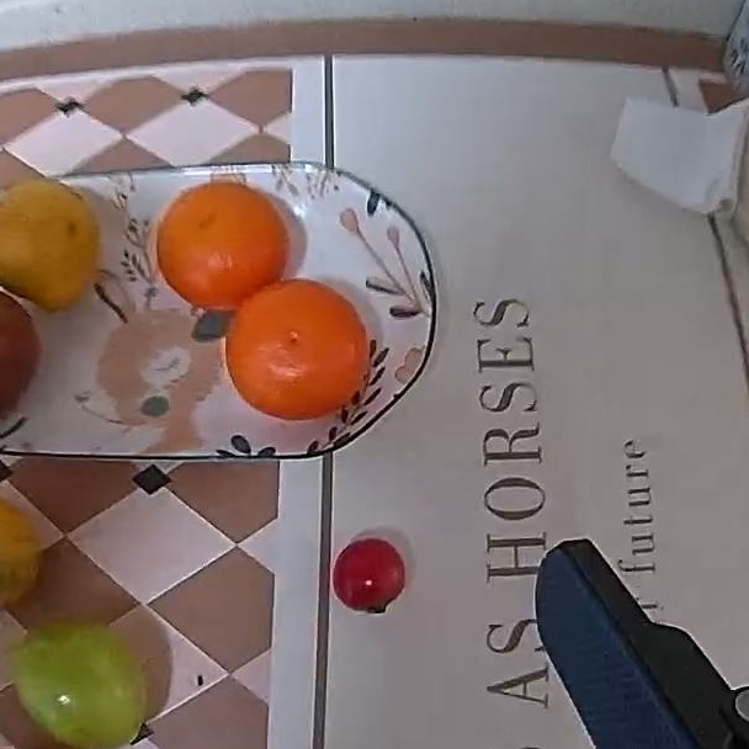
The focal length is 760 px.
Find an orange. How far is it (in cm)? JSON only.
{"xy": [298, 340], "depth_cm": 31.9}
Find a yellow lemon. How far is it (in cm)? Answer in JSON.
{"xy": [37, 234], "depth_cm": 34.9}
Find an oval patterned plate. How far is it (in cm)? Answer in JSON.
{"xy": [133, 367], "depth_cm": 37.6}
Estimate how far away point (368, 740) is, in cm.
29.7
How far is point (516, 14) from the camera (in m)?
0.453
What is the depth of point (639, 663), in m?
0.077
